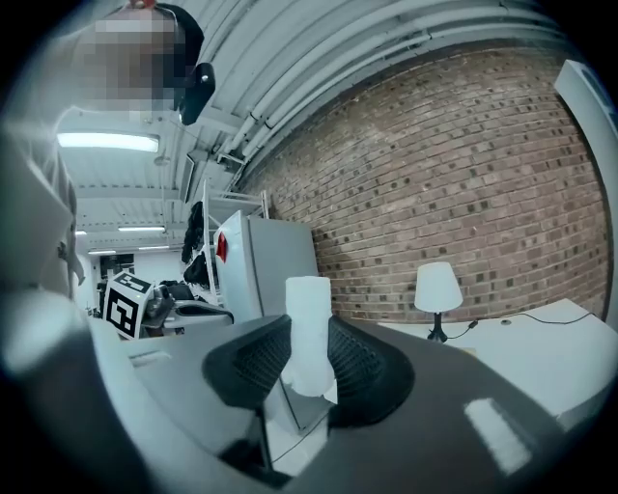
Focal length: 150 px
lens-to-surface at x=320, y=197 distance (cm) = 109
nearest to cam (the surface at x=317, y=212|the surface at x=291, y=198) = surface at x=317, y=212
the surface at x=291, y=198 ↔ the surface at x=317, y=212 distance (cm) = 35
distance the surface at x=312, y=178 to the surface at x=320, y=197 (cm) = 19
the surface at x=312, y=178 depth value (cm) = 113
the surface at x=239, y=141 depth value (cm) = 119
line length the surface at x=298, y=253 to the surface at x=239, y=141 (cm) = 129
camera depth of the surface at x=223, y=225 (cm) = 79
